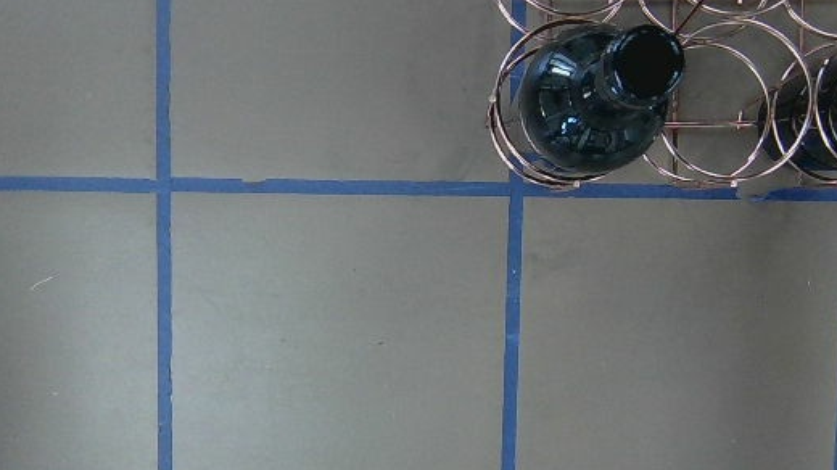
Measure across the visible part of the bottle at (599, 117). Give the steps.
Actual size ~ 6.9 cm
Endpoints: (598, 173), (602, 25)
Size in the image = sqrt((602 - 598)**2 + (173 - 25)**2) = 148 px
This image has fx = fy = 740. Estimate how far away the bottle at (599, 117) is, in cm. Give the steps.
Depth = focal length * actual size / size in the image = 740 * 6.9 / 148 = 34.5 cm
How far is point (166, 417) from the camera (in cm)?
52.9
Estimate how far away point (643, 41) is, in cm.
26.0
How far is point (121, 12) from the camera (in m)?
0.507
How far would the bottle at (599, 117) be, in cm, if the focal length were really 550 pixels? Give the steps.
Depth = focal length * actual size / size in the image = 550 * 6.9 / 148 = 25.6 cm
